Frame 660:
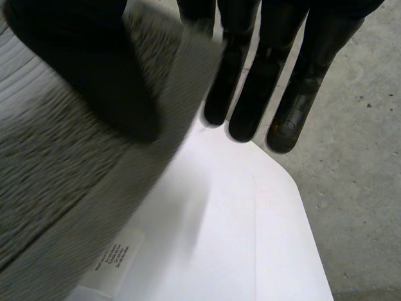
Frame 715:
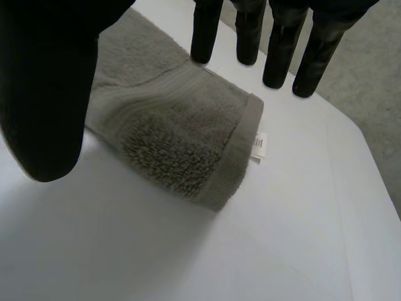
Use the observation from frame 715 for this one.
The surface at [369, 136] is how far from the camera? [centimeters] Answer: The distance from the camera to the surface at [369, 136] is 63.7 cm.
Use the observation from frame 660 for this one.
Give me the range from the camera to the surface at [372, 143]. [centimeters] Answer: Seen from the camera, the surface at [372, 143] lies at a depth of 52.1 cm.
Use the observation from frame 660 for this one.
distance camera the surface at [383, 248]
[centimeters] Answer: Along the camera's viewing axis, the surface at [383, 248] is 59.9 cm out.
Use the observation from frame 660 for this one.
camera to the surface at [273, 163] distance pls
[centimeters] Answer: By my estimate, the surface at [273, 163] is 54.7 cm from the camera.
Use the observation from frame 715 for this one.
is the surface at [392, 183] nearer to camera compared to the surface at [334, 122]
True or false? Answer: False
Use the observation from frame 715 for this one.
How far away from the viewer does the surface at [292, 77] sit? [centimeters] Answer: The surface at [292, 77] appears at a camera distance of 60.6 cm.
